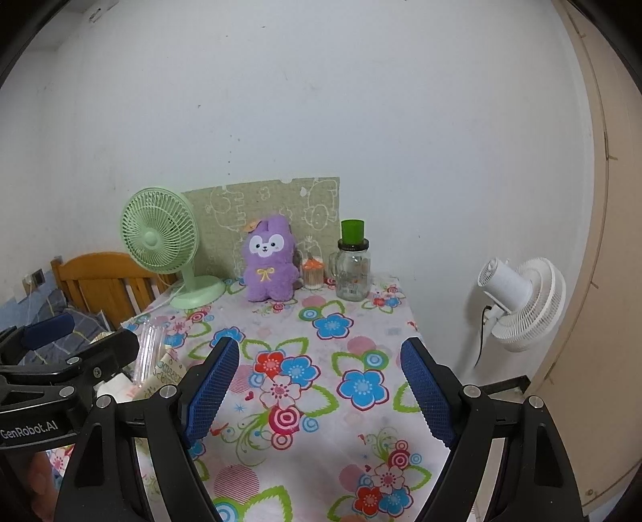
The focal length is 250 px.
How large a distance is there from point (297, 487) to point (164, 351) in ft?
0.859

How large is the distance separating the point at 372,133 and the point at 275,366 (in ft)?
1.915

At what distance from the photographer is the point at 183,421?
0.062 meters

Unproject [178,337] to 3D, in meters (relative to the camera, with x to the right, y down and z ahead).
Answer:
(-0.313, 0.139, 0.475)

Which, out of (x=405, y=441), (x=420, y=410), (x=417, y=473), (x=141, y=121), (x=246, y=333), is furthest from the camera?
(x=141, y=121)

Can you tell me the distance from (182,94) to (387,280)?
834 millimetres

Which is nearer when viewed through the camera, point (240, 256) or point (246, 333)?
point (246, 333)

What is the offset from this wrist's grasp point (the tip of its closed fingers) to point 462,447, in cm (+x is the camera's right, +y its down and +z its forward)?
(4.1, 1.4, -8.0)

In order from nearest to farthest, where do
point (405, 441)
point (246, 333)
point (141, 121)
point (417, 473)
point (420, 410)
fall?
point (417, 473) < point (405, 441) < point (420, 410) < point (246, 333) < point (141, 121)

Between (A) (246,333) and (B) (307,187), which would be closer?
(A) (246,333)

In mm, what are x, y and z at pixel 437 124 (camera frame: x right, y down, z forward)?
(321, -406, 521)

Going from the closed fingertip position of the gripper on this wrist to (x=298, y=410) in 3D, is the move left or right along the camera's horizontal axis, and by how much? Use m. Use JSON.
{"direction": "left", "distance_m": 0.030}

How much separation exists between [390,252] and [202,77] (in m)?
0.770

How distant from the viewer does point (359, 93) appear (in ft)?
1.661

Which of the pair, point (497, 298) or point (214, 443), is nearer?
point (214, 443)

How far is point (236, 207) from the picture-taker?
0.657 meters

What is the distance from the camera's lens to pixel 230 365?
106mm

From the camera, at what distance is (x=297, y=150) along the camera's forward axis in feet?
1.920

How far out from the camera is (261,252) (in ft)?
1.959

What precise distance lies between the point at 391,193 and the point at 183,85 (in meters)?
0.705

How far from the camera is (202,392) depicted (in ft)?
0.247

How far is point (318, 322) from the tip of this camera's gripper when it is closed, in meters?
0.395

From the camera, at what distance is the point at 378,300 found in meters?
0.582

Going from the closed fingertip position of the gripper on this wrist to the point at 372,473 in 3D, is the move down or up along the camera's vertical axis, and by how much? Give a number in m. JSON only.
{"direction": "down", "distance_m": 0.200}

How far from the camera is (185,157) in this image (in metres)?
0.594

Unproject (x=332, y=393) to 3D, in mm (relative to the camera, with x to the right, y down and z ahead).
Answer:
(20, 180, 346)

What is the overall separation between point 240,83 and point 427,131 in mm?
526
